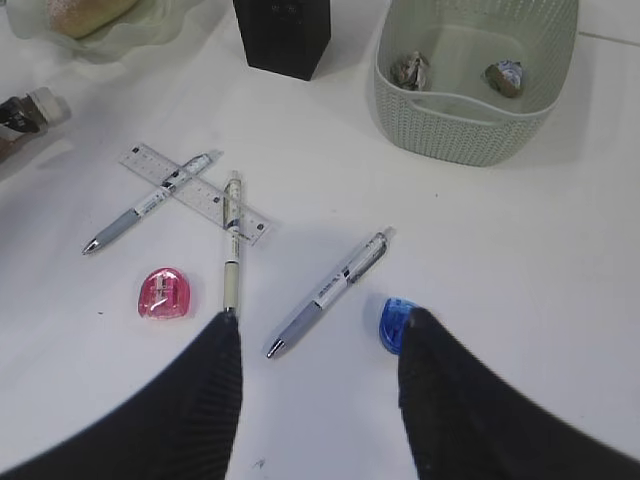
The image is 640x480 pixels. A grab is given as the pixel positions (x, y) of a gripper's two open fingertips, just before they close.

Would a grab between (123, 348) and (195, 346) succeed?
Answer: No

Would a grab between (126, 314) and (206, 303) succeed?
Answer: Yes

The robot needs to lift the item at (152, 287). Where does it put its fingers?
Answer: [[133, 297], [202, 295]]

